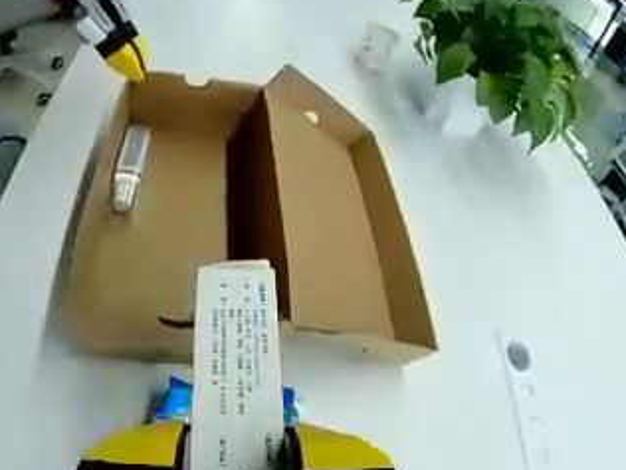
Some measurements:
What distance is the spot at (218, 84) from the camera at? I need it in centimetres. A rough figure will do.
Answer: 44cm
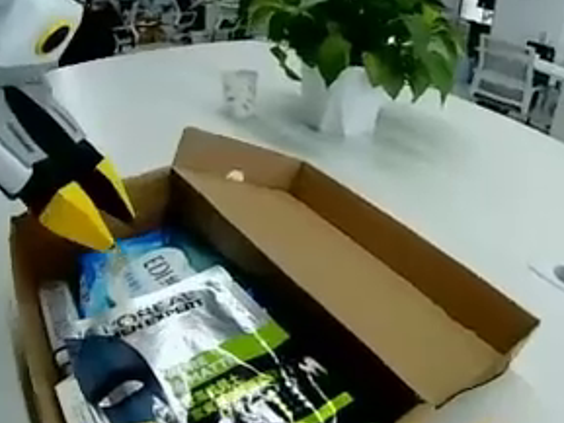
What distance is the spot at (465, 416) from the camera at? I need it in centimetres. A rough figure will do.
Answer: 25cm
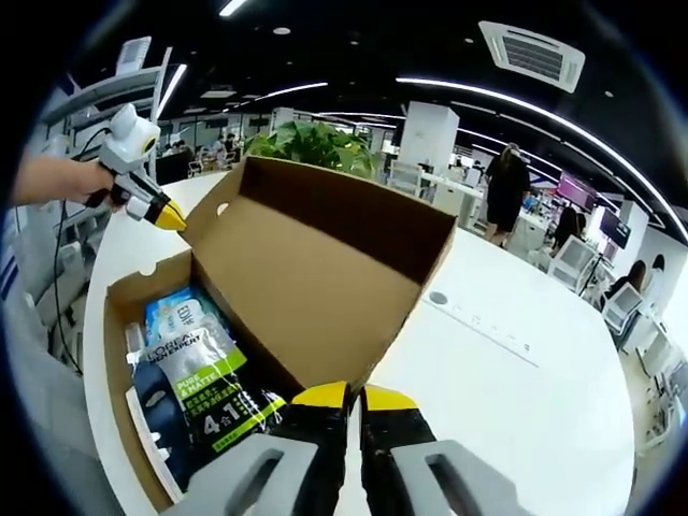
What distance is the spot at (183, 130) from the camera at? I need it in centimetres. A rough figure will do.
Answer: 382cm
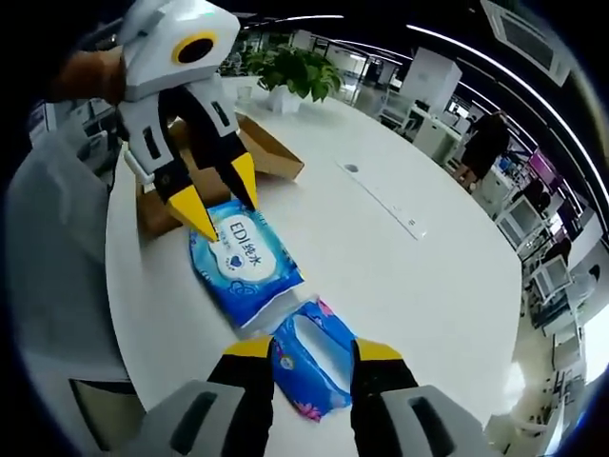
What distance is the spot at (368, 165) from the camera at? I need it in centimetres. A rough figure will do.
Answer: 54cm
